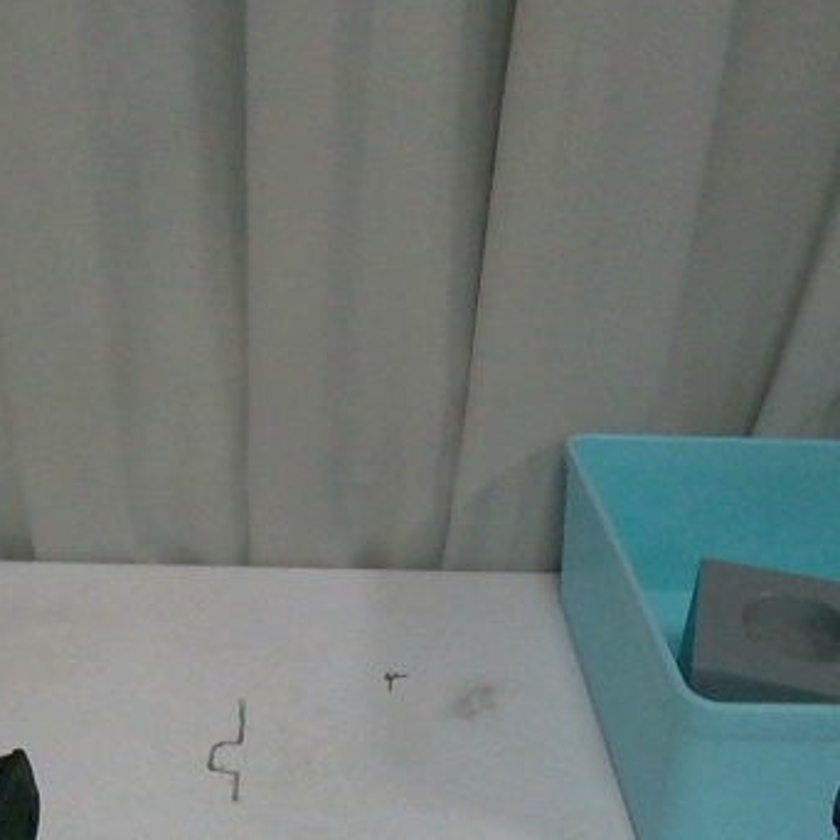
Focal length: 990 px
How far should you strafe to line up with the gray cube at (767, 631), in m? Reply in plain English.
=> The lateral shift required before the jaws line up with the gray cube at (767, 631) is 0.187 m to the right.
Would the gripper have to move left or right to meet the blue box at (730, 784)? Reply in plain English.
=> The blue box at (730, 784) is positioned to the gripper's right.
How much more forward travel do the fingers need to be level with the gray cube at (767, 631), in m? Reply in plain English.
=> Along where the gripper points, the separation between its tips and the gray cube at (767, 631) is 0.281 m.
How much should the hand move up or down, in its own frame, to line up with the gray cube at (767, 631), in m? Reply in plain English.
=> The gripper's vertical error to the gray cube at (767, 631), expressed in its own frame, is 0.175 m down.
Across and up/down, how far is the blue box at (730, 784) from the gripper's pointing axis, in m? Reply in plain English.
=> The in-plane displacement from the gripper axis to the blue box at (730, 784) amounts to 0.146 m to the right and 0.192 m down.
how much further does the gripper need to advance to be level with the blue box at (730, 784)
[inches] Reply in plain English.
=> Along where the gripper points, the separation between its tips and the blue box at (730, 784) is 8.0 in.
